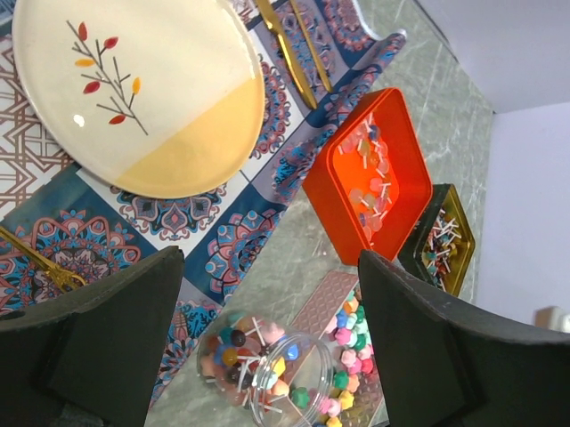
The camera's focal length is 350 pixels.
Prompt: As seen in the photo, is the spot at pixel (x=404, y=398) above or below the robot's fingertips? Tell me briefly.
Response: The spot at pixel (x=404, y=398) appears below the robot's fingertips in the photo.

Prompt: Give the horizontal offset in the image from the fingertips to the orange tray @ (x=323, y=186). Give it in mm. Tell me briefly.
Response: That's 49 mm right.

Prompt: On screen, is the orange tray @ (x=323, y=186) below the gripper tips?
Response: No.

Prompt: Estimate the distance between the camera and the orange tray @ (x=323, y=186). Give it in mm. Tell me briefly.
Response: Roughly 399 mm from the viewpoint.

